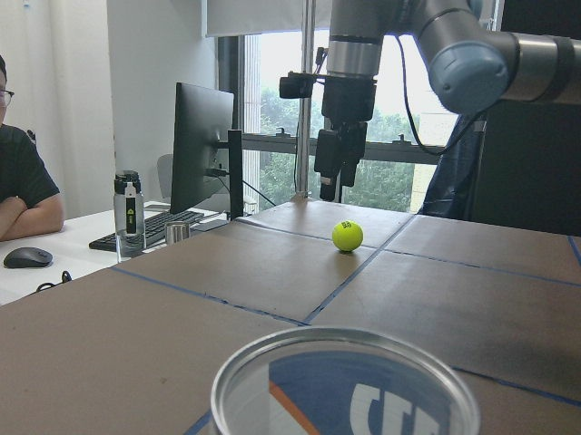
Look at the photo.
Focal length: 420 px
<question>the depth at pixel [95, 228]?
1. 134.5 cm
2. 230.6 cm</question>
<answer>1. 134.5 cm</answer>
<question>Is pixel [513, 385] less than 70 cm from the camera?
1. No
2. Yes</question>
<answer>2. Yes</answer>
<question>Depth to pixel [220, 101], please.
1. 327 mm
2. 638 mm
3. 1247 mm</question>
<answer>3. 1247 mm</answer>
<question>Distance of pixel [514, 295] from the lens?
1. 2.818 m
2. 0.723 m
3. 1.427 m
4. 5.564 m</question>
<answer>2. 0.723 m</answer>
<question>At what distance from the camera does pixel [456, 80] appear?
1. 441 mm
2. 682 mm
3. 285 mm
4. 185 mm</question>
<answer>1. 441 mm</answer>
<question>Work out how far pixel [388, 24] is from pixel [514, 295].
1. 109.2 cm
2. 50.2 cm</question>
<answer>2. 50.2 cm</answer>
